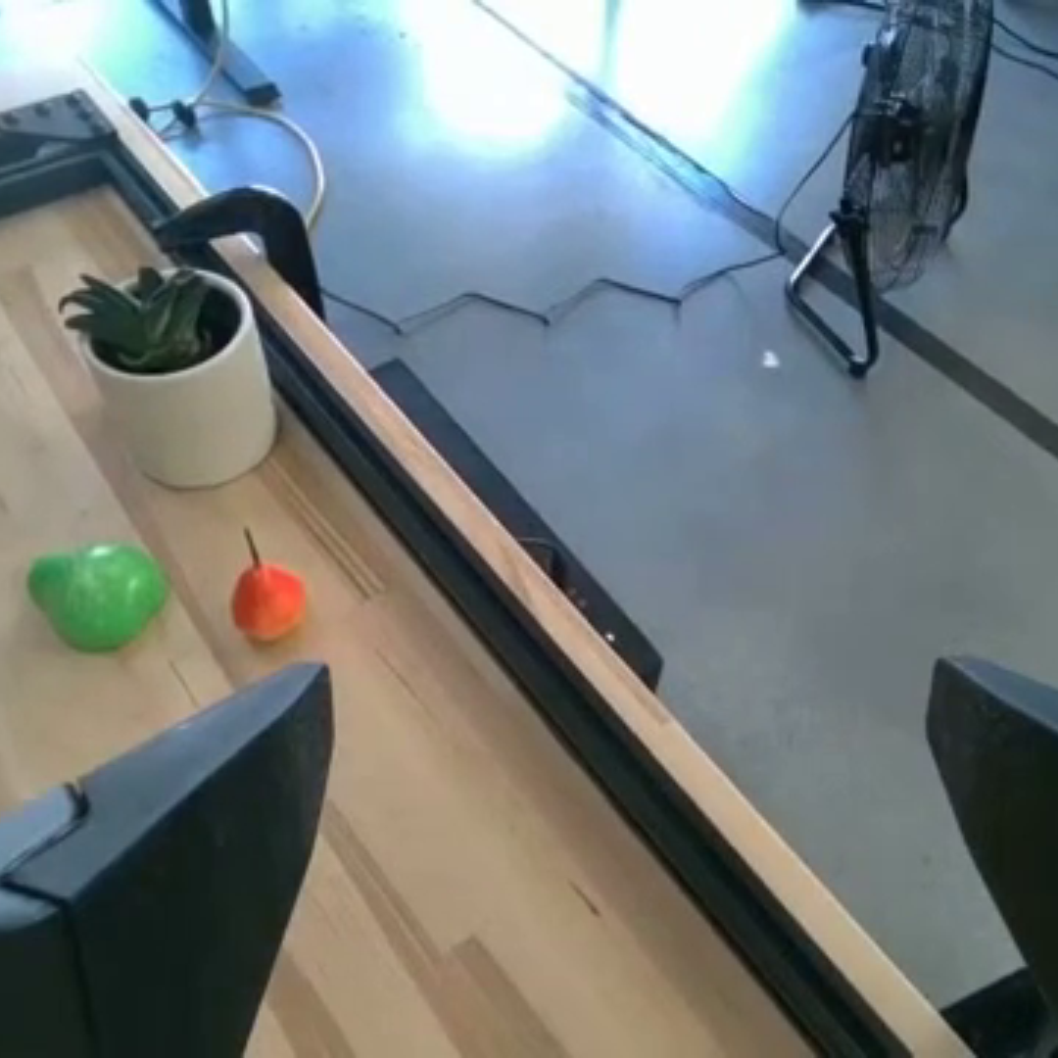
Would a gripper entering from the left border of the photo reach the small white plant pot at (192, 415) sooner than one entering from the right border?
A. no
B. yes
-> B.
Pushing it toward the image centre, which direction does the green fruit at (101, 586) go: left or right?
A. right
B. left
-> A.
